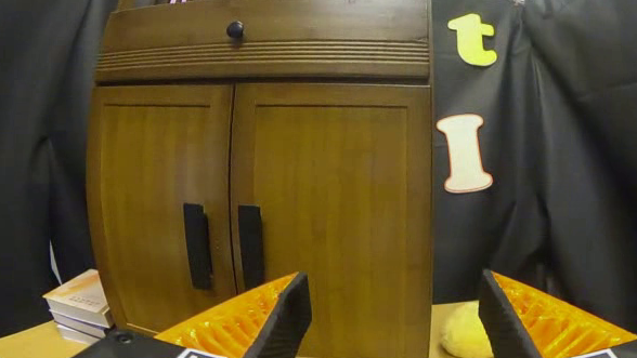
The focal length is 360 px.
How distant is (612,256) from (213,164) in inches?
41.10

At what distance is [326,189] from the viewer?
453 millimetres

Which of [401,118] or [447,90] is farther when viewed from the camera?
[447,90]

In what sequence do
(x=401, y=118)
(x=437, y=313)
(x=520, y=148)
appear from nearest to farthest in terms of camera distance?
(x=401, y=118), (x=437, y=313), (x=520, y=148)

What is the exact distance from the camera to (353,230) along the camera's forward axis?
0.452 metres

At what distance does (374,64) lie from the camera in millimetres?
438

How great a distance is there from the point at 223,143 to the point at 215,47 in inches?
6.37

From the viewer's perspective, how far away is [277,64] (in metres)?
0.453

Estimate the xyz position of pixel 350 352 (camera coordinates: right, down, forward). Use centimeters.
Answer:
(3.2, 30.3, 47.3)

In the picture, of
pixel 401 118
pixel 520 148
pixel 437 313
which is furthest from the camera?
pixel 520 148

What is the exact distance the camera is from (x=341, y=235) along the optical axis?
454 mm

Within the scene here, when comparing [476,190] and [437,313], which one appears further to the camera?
[476,190]

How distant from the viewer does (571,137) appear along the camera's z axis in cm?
92.8

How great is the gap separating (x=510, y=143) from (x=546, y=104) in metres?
0.237

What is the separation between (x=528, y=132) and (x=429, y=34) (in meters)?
1.016

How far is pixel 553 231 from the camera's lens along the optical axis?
0.976 meters

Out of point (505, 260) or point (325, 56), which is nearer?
point (325, 56)

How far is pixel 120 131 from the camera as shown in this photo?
0.486 meters

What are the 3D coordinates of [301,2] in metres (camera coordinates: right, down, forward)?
(-0.037, -0.292, 0.455)

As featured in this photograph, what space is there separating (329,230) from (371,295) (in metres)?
0.120

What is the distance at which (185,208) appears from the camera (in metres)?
0.437

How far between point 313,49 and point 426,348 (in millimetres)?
527

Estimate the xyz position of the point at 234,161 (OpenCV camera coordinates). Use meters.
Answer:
(-0.115, -0.024, 0.465)
